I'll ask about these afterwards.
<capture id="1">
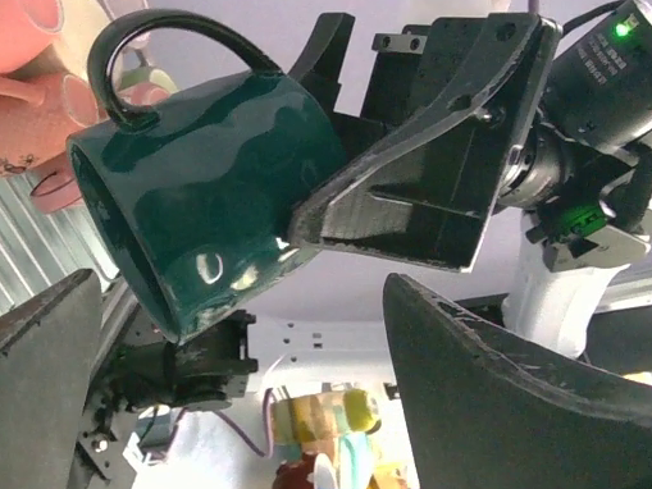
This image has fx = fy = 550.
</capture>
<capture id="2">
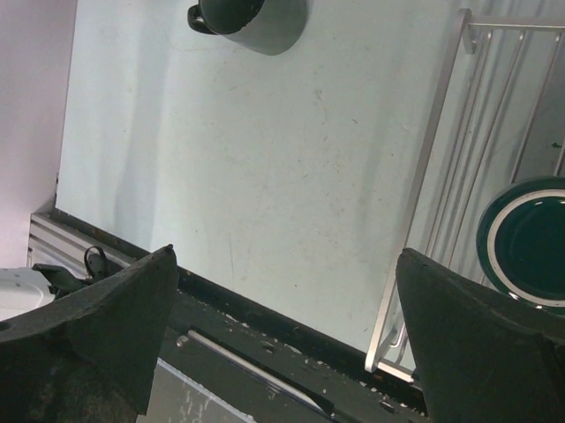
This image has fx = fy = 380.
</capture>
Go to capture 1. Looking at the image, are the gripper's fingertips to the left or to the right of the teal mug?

right

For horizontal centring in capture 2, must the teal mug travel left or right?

left

